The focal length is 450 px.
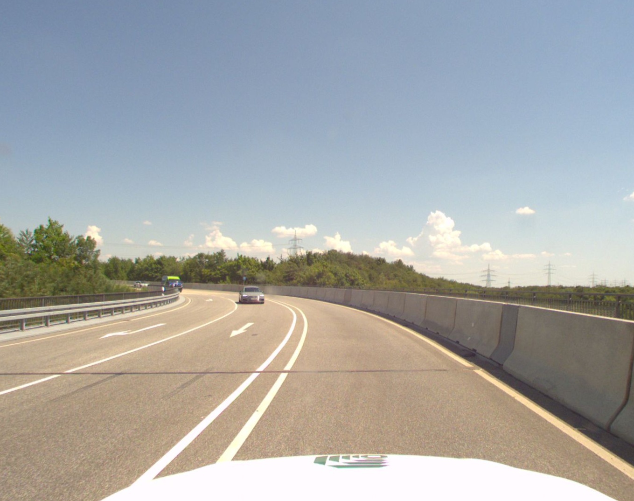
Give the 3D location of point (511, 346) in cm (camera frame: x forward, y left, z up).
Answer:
(808, -363, -175)

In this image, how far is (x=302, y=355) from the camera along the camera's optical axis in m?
10.3

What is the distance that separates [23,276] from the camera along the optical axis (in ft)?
211

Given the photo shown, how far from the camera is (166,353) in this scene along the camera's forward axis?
35.3 ft

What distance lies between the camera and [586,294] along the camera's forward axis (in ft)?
36.3

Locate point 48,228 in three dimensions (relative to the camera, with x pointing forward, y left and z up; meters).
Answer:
(74.09, 41.60, 3.22)

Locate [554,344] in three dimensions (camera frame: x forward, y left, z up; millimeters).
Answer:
(6316, -3487, -1345)

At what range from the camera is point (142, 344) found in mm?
12665

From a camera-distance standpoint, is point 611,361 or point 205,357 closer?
point 611,361

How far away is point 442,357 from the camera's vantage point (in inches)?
375

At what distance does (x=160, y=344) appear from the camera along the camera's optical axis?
12536mm

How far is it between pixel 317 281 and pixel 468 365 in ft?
181

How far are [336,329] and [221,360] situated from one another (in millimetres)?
7078

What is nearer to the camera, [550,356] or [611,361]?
[611,361]

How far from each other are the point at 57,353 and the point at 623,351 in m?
11.6

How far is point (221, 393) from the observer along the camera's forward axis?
6554 millimetres

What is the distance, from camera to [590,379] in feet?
17.2

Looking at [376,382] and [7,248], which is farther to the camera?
[7,248]

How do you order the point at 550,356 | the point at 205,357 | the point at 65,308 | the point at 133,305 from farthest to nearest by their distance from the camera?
1. the point at 133,305
2. the point at 65,308
3. the point at 205,357
4. the point at 550,356

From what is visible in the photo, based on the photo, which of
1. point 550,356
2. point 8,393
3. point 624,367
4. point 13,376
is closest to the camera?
point 624,367

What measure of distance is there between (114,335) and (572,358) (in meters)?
13.6

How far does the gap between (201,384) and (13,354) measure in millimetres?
6428

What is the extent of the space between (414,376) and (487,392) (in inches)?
61.0
